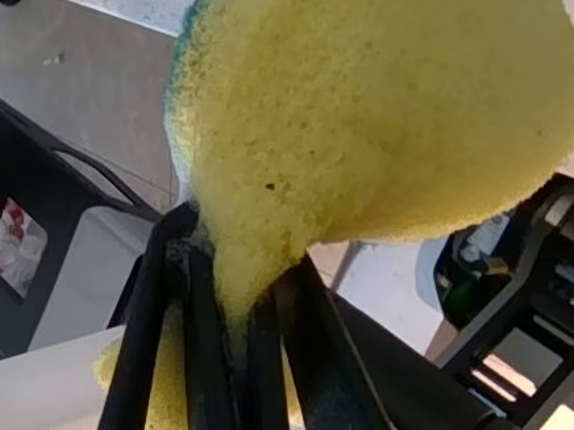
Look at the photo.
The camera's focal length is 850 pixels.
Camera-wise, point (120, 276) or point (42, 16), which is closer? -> Point (120, 276)
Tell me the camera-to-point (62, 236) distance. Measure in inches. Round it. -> 21 inches
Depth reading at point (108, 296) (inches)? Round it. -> 20 inches
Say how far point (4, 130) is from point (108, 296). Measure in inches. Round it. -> 6 inches
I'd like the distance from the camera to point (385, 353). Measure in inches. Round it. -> 21 inches
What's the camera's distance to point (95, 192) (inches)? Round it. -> 21 inches
